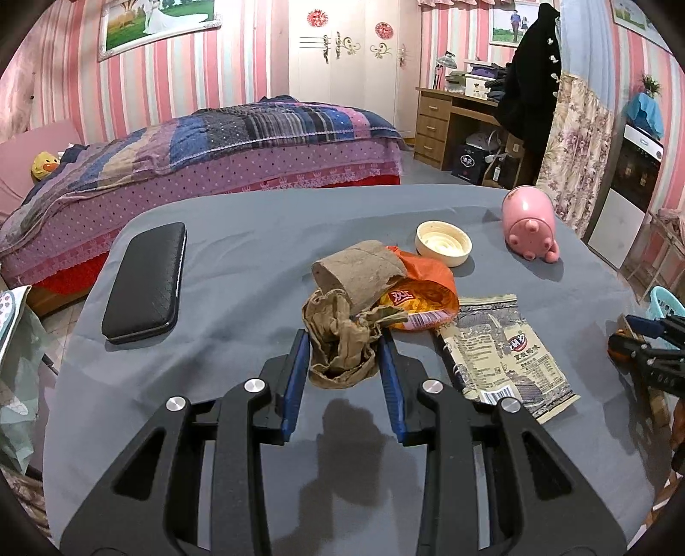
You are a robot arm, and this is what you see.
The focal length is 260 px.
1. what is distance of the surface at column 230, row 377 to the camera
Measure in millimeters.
155 mm
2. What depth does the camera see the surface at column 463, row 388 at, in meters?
0.142 m
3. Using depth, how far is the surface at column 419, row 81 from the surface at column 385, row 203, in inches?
122.6 in
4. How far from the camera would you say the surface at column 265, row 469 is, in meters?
0.112 m
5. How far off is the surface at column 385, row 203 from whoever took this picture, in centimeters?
33.3 cm
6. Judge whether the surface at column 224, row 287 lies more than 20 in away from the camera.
no
